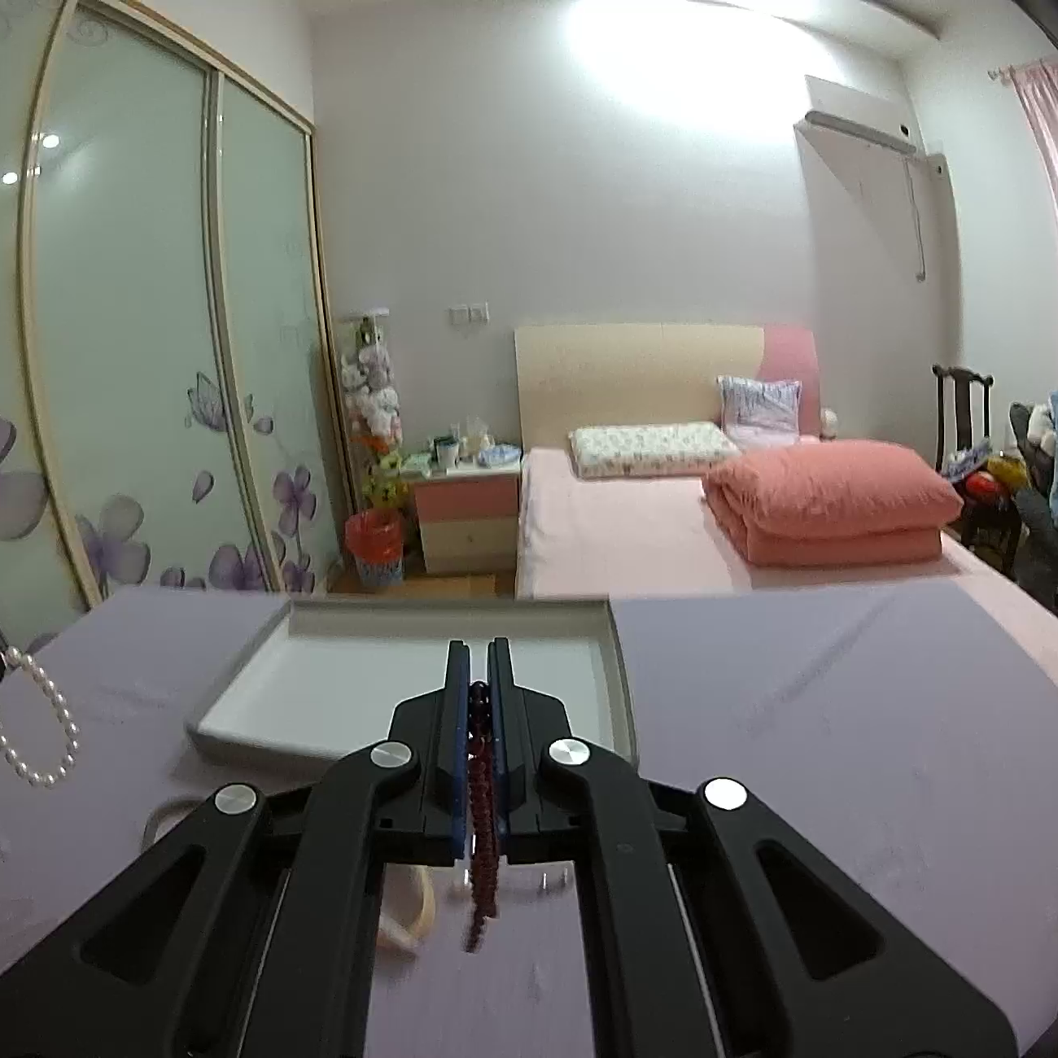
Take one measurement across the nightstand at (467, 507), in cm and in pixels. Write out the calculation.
True size ≈ 47.6 cm
Edge pixels: (466, 465), (470, 572)
Size in the image = √((470 − 466)² + (572 − 465)²) = 107 px
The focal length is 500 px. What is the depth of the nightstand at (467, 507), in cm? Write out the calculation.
Distance = focal length × true size ÷ size in the image = 500 × 47.6 ÷ 107 = 222.4 cm
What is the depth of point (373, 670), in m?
0.43
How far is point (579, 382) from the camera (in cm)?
215.0
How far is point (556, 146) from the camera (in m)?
1.81
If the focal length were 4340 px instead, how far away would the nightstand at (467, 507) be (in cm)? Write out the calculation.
Distance = focal length × true size ÷ size in the image = 4340 × 47.6 ÷ 107 = 1930.7 cm
